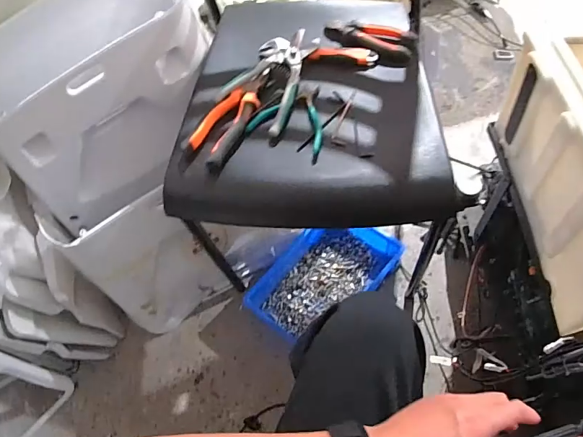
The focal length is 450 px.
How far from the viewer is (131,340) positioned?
3.148ft

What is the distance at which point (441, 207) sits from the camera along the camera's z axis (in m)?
0.57

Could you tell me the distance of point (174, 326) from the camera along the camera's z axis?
962 millimetres

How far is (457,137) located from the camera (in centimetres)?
109.6

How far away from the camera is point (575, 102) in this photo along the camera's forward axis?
404 mm

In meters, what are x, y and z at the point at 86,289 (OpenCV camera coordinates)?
(-0.394, 0.143, 0.792)

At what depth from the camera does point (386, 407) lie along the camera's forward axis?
1.313 ft

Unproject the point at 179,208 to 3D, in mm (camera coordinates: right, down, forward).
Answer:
(-159, -12, 619)

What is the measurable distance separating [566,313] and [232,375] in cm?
67.0

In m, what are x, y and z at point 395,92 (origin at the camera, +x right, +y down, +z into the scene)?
(0.155, -0.187, 0.635)

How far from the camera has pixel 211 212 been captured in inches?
24.22

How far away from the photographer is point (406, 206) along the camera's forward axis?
0.57 metres

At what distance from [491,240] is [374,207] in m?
0.28

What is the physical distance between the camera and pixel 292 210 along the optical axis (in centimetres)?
59.5
